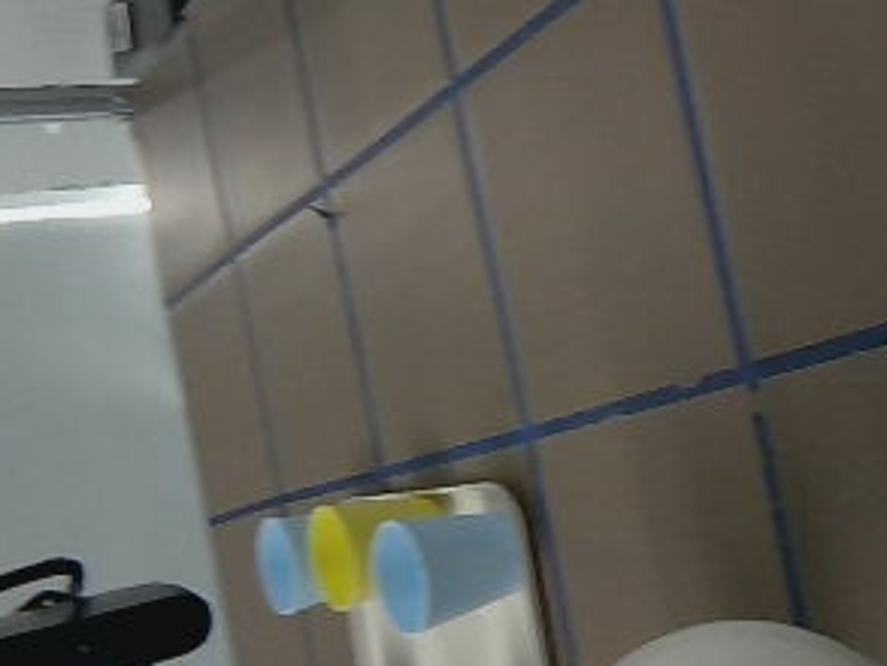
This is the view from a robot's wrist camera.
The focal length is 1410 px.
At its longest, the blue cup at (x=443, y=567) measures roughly 9.9 centimetres.
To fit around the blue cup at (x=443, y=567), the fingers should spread 6.5 centimetres.
